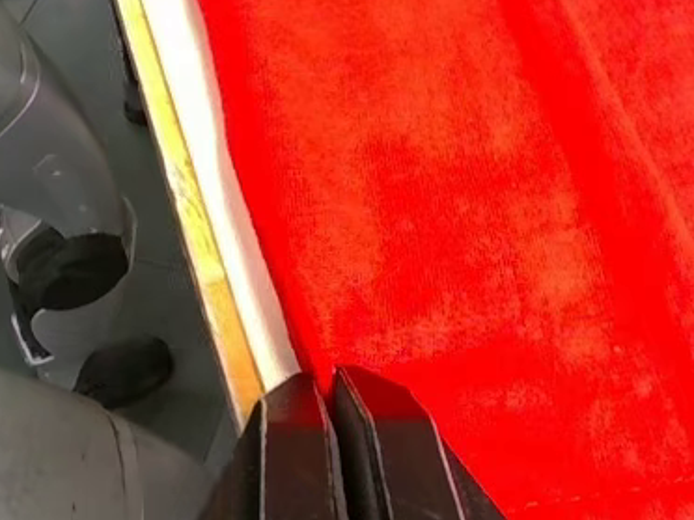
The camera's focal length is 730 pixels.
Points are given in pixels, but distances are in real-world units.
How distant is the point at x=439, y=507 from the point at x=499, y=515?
Best guess: 0.6 centimetres.
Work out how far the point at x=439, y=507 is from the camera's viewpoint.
About 6.8 centimetres from the camera.
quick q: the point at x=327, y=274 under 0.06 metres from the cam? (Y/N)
N
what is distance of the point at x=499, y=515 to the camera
Roughly 6.9 centimetres.
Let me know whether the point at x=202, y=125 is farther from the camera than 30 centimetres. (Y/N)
N
